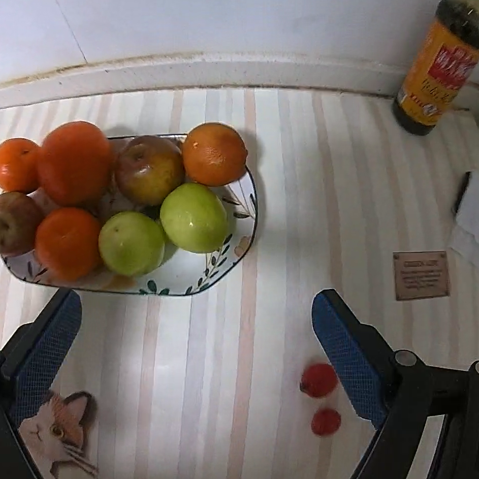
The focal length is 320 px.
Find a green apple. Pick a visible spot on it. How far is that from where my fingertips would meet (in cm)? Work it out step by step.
Where the fingertips would meet: pixel (198, 293), depth ~ 12.9 cm
Green apple: pixel (193, 215), depth ~ 24.6 cm
Forward = object depth - fingertip depth = 24.6 - 12.9 = 11.7 cm
Right of the fingertips ~ -0.3 cm
Down from the fingertips ~ -3.0 cm
Distance = sqrt(forward**2 + right**2 + down**2) = sqrt(11.7**2 + (-0.3)**2 + (-3.0)**2) = 12.1 cm
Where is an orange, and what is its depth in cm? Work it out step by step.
Position in the image: (216, 153)
Edges: (182, 154), (247, 154)
Size in the image = 247 - 182 = 65 px
Physical size ~ 5.3 cm
Depth = focal length * physical size / size in the image = 320 * 5.3 / 65 = 26.1 cm
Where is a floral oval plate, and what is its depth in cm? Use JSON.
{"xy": [185, 274], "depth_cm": 26.9}
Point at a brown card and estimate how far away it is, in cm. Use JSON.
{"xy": [421, 274], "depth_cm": 25.3}
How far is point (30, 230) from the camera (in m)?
0.26
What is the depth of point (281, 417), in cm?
22.3
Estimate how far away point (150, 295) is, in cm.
27.9
